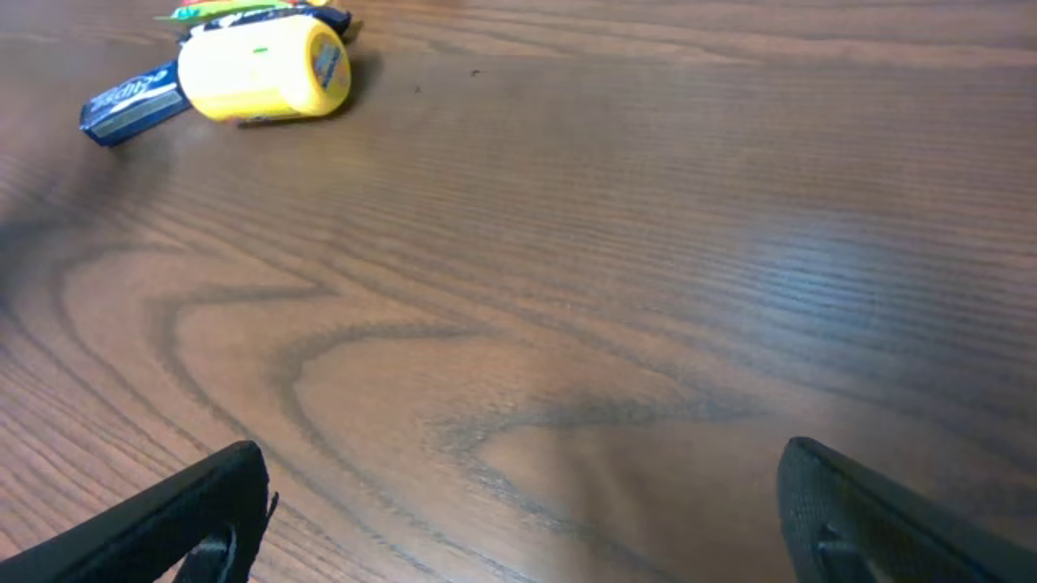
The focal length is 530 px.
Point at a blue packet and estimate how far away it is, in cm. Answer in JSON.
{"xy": [138, 104], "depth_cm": 37.7}
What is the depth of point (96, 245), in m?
0.333
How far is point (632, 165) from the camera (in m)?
0.251
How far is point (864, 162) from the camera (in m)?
0.219
